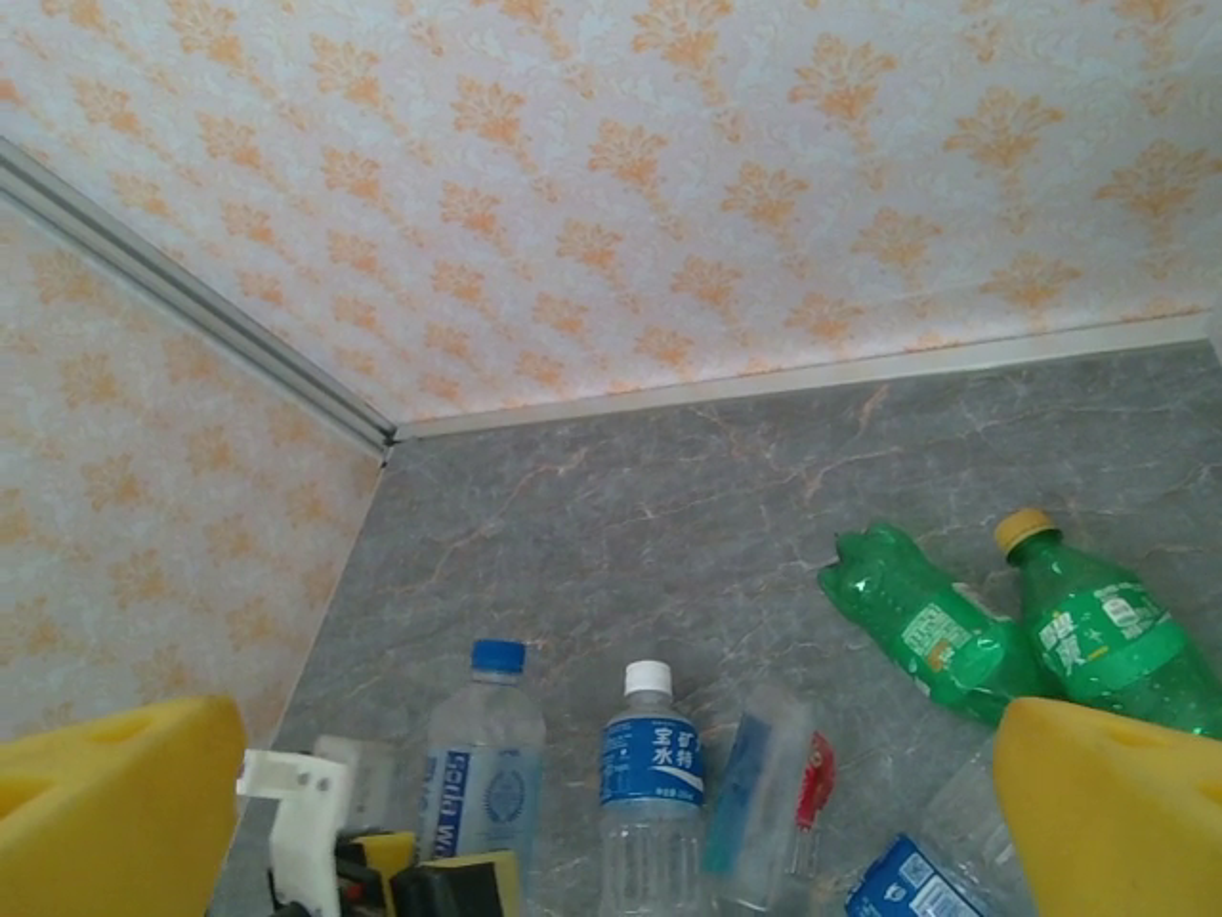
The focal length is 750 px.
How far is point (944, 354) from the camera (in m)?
0.556
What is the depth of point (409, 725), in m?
0.636
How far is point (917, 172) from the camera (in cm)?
44.8
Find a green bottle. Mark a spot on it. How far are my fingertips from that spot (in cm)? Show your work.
Where the fingertips would meet: at (621, 733), depth ≈ 9.3 cm
Green bottle: at (1117, 654), depth ≈ 34.7 cm
Ahead = object depth - fingertip depth = 34.7 - 9.3 = 25.4 cm
Right of the fingertips ≈ 23.4 cm
Down from the fingertips ≈ 6.0 cm
Total distance = sqrt(ahead^2 + right^2 + down^2) = sqrt(25.4^2 + 23.4^2 + 6.0^2) = 35.1 cm
